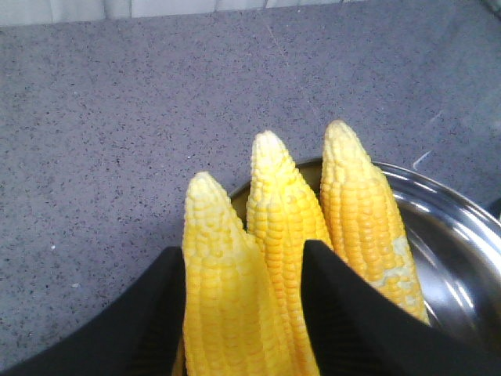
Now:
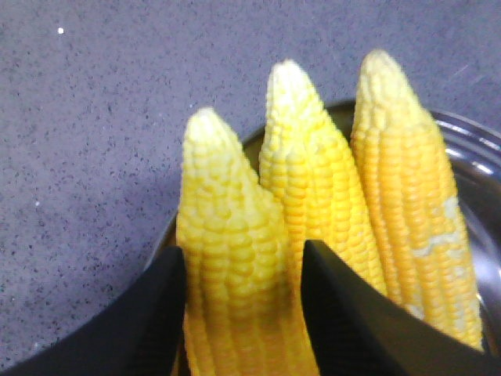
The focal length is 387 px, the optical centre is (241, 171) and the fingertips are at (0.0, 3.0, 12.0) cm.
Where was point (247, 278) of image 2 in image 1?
[235, 303]
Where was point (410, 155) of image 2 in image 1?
[364, 204]
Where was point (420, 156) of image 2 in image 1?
[372, 204]
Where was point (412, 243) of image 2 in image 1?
[370, 276]
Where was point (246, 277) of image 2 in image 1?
[234, 303]
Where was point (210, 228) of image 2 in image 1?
[206, 265]
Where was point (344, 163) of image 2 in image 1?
[311, 211]
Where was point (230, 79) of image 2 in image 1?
[223, 133]
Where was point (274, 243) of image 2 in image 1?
[255, 275]
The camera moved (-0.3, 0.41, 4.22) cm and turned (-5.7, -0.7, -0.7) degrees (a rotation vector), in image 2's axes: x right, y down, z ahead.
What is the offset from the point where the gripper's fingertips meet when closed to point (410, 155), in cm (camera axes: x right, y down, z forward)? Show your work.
Same point in image 1: (364, 204)
Lens distortion: small
Without the rotation = (364, 204) rotated by (5.7, 0.7, 0.7) degrees = (369, 167)
Shift in x = 369 - 410 = -41 px
Pixels from centre = 369 - 241 = 128 px
Depth = (focal length · move right - pixels from centre · move ahead) / shift = (387 · (-0.3) - 128 · 4.22) / (-41) = (-116.1 - 540.16) / (-41) = -656.26 / (-41) = 16.0 cm
Right of the camera = (x - centre x) · depth / focal length = (410 - 241) · 16.0 / 387 = 7.0 cm
Down from the camera = (y - centre y) · depth / focal length = (155 - 171) · 16.0 / 387 = -0.7 cm
From the fingertips = (right, down, depth) - fingertips = (7.0, -0.7, 16.0) - (0.0, 3.0, 12.0) = (7.0, -3.7, 4.0) cm
Would closing now pinch that exact spot? no
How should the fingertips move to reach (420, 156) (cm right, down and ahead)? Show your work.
Same point in image 1: (372, 204)
Lens distortion: small
Without the rotation = (372, 204) rotated by (5.7, 0.7, 0.7) degrees = (377, 167)
Shift in x = 377 - 420 = -43 px
Pixels from centre = 377 - 241 = 136 px
Depth = (focal length · move right - pixels from centre · move ahead) / shift = (387 · (-0.3) - 136 · 4.22) / (-43) = (-116.1 - 573.92) / (-43) = -690.02 / (-43) = 16.0 cm
Right of the camera = (x - centre x) · depth / focal length = (420 - 241) · 16.0 / 387 = 7.4 cm
Down from the camera = (y - centre y) · depth / focal length = (156 - 171) · 16.0 / 387 = -0.6 cm
From the fingertips = (right, down, depth) - fingertips = (7.4, -0.6, 16.0) - (0.0, 3.0, 12.0) = (7.4, -3.6, 4.0) cm
Would closing now pinch that exact spot? no
